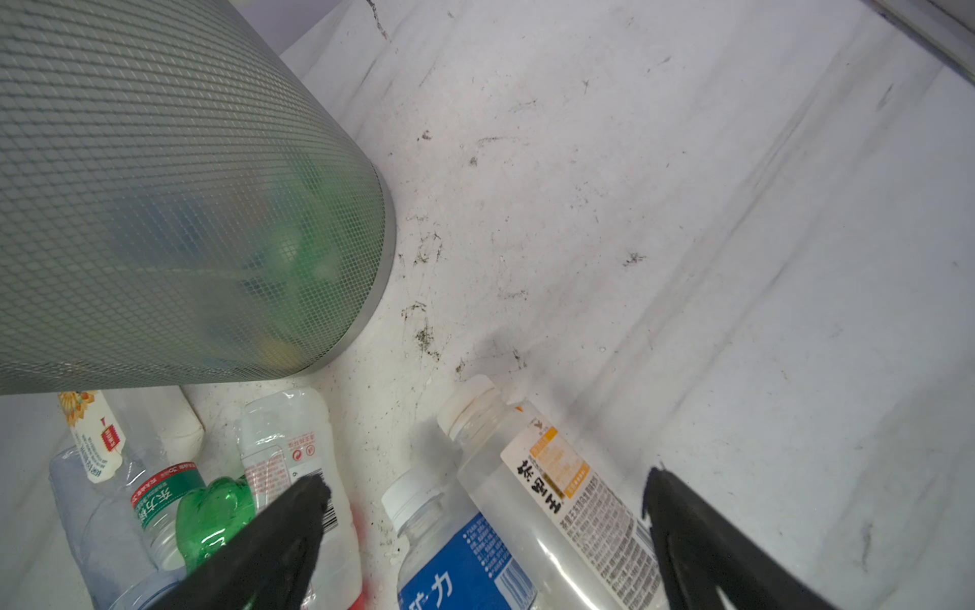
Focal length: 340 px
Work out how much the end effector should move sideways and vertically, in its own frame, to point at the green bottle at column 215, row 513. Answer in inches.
Go 7.1 inches to the left and 5.3 inches down.
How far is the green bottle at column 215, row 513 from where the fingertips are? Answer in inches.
The green bottle at column 215, row 513 is 9.4 inches away.
